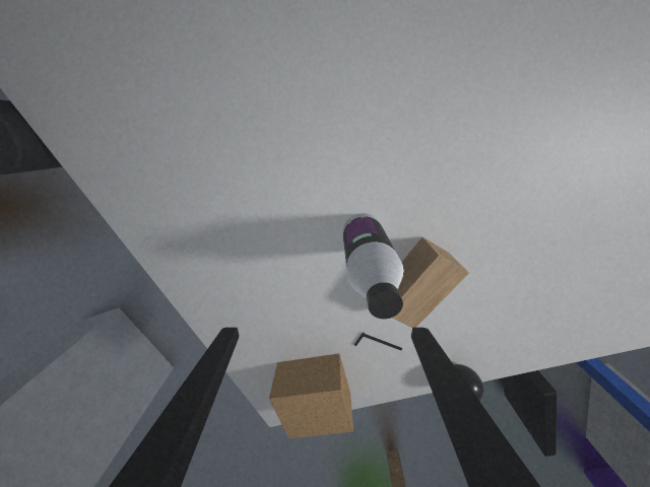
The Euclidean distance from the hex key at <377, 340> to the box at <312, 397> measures 0.148m.
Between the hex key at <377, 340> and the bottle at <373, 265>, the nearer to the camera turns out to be the bottle.
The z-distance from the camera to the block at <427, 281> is 0.325m.
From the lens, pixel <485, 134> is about 0.304m away.
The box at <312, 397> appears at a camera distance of 0.411m.
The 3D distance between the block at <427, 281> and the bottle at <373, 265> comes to 0.134m.
